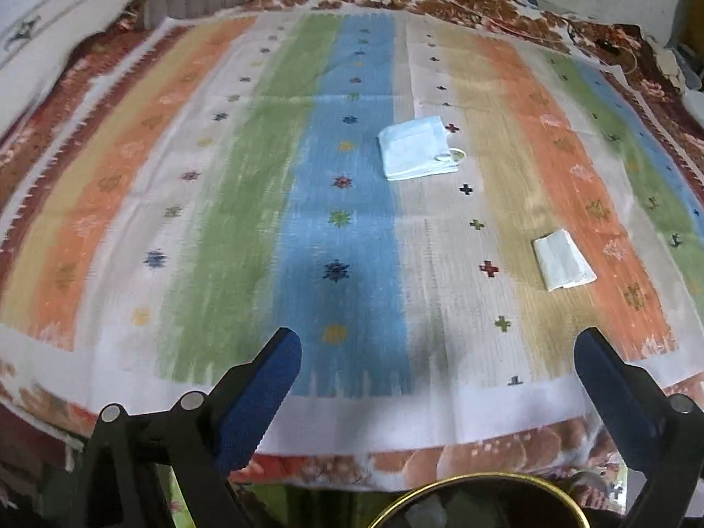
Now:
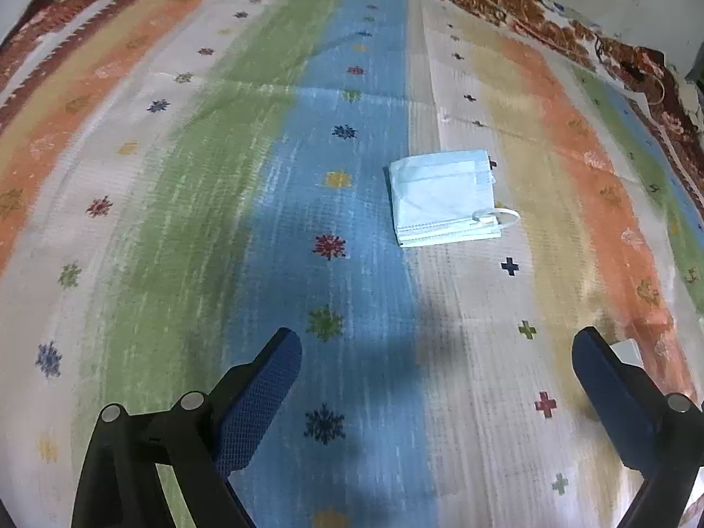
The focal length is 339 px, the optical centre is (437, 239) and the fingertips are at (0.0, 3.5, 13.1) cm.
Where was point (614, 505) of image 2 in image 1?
[559, 349]
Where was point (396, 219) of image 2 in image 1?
[384, 165]
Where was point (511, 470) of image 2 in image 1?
[460, 304]
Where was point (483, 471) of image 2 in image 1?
[439, 303]
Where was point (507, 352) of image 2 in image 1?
[460, 235]
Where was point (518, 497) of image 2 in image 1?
[466, 323]
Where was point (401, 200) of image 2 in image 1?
[386, 152]
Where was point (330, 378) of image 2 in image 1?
[341, 246]
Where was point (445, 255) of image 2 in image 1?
[418, 183]
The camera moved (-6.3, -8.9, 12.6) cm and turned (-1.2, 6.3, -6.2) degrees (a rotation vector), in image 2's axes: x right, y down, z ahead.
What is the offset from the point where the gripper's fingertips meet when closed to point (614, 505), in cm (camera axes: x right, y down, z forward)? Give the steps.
Same point in image 1: (559, 349)
Lens distortion: too large to triangulate
Depth ≈ 16.9 cm
Right of the camera ≈ 13.4 cm
Down from the camera ≈ 20.0 cm
From the fingertips = (right, down, depth) − fingertips = (13.4, 20.0, 16.9) − (0.0, 3.5, 13.1) = (13.4, 16.5, 3.8) cm
If I closed now, would that point be between the fingertips? no
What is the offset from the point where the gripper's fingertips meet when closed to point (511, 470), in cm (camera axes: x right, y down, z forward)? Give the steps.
Same point in image 1: (460, 304)
Lens distortion: too large to triangulate
Depth ≈ 17.0 cm
Right of the camera ≈ 4.5 cm
Down from the camera ≈ 14.2 cm
From the fingertips = (right, down, depth) − fingertips = (4.5, 14.2, 17.0) − (0.0, 3.5, 13.1) = (4.5, 10.7, 3.9) cm
If I closed now, would that point be between the fingertips? no
